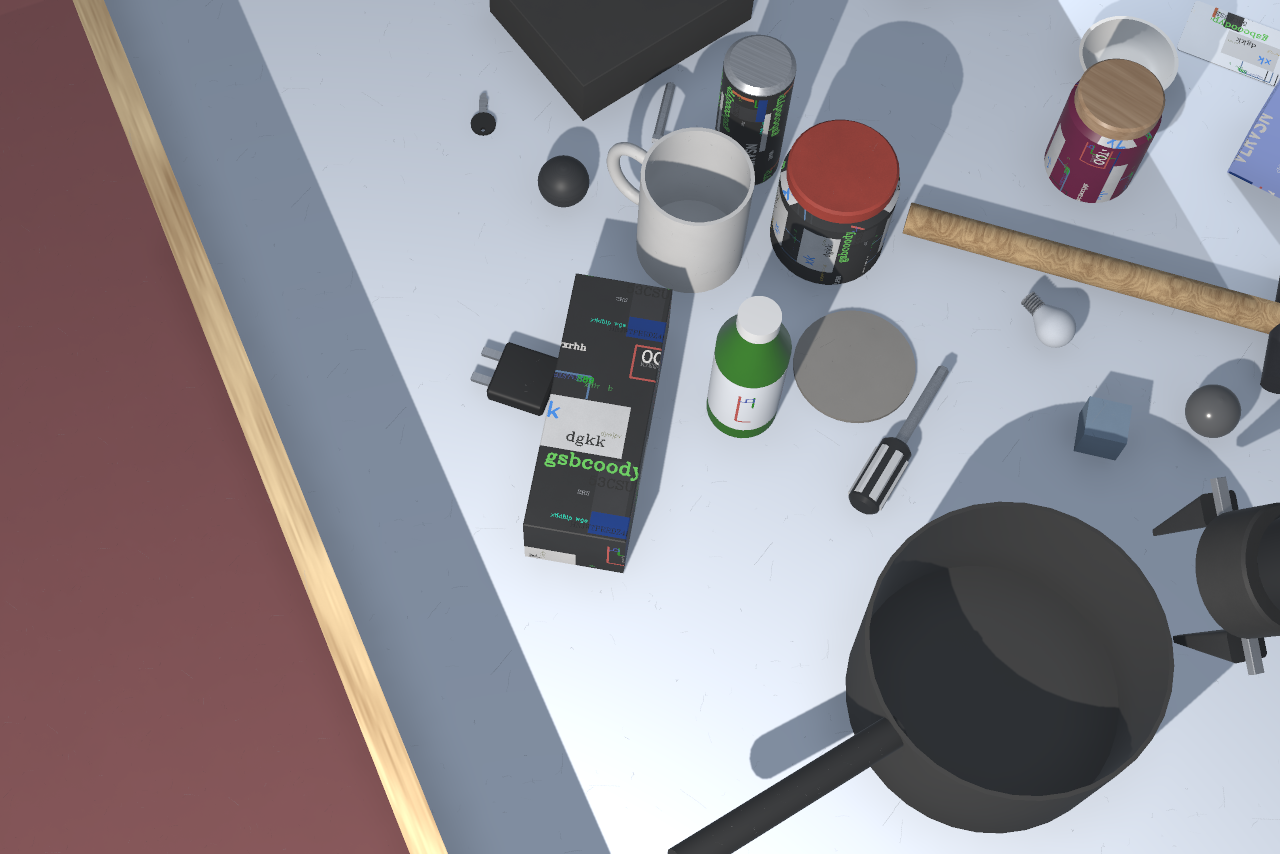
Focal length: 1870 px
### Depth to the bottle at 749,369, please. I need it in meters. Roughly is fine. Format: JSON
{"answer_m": 1.3}

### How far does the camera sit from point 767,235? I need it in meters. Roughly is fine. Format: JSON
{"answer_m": 1.5}

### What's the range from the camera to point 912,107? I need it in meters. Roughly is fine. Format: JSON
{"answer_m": 1.5}

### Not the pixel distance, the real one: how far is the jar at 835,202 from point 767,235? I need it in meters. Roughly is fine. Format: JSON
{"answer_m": 0.1}

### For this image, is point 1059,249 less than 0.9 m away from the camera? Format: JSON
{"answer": false}

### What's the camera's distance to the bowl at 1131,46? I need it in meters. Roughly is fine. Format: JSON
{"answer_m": 1.5}

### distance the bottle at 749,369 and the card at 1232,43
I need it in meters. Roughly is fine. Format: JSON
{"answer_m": 0.6}

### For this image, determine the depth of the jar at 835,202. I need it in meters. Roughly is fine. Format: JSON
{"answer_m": 1.3}

